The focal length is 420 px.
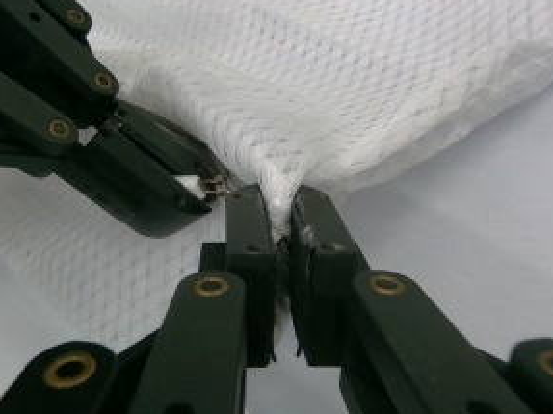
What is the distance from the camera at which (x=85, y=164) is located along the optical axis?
4.25 inches

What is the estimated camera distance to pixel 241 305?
6.5 centimetres

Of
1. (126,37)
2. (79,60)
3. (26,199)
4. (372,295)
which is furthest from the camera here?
(126,37)

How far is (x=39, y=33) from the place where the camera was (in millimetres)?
108

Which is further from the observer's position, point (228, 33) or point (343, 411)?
point (228, 33)

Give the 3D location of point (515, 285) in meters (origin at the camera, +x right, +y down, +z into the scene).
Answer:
(0.075, 0.025, 0.136)

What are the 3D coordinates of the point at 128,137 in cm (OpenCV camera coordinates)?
(-4.1, -1.9, 11.4)

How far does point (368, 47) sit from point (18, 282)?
0.181 meters

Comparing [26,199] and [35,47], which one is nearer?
[35,47]

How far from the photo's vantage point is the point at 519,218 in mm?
145

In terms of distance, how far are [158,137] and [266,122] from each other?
0.104 feet

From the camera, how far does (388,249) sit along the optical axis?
0.484ft

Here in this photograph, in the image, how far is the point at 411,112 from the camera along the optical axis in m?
0.127

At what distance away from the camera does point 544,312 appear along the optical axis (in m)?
0.131

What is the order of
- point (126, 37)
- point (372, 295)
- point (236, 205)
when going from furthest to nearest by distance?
point (126, 37) > point (236, 205) > point (372, 295)

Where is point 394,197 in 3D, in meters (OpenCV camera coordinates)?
(0.042, -0.004, 0.155)

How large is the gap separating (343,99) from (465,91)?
0.055m

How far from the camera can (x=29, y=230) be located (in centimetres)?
17.8

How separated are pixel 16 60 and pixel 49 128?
0.112 feet

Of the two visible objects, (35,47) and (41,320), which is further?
(41,320)

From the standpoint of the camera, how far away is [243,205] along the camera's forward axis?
0.305 ft

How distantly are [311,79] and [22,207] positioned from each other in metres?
0.144

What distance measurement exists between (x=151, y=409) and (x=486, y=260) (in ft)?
0.411
